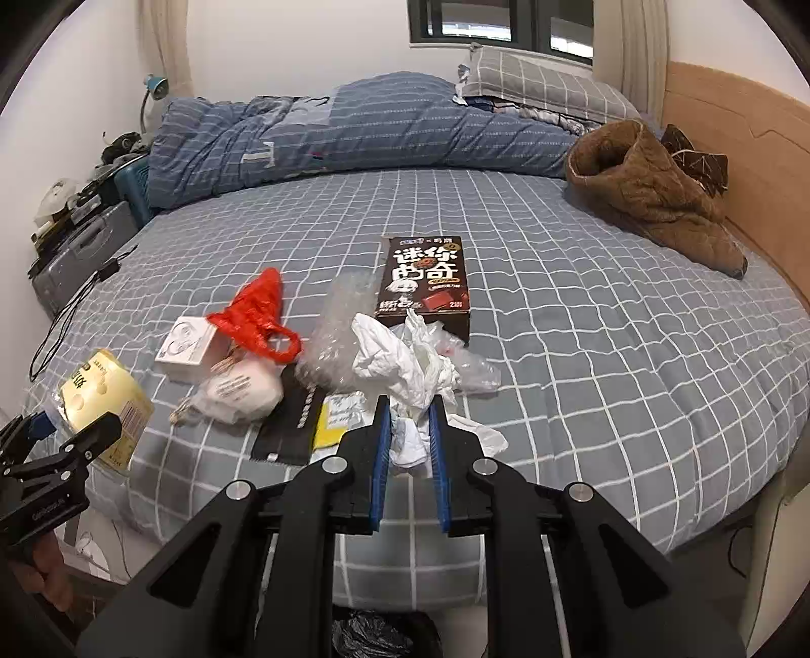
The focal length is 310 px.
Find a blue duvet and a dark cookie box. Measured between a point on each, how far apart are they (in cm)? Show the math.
Blue duvet: pixel (354, 132), depth ≈ 73.9 cm
Dark cookie box: pixel (425, 283), depth ≈ 31.9 cm
Gap across the image ≈ 53.6 cm
Depth gap = 73.9 - 31.9 = 42.0 cm
Total distance = sqrt(gap across the image^2 + depth gap^2) = sqrt(53.6^2 + 42.0^2) = 68.1 cm
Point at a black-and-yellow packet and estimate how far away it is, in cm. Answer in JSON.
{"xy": [327, 426], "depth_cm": 23.9}
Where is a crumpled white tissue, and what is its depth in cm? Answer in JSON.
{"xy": [399, 359], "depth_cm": 12.0}
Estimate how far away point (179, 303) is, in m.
0.40
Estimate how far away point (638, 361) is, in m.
0.28
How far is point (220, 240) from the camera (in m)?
0.57
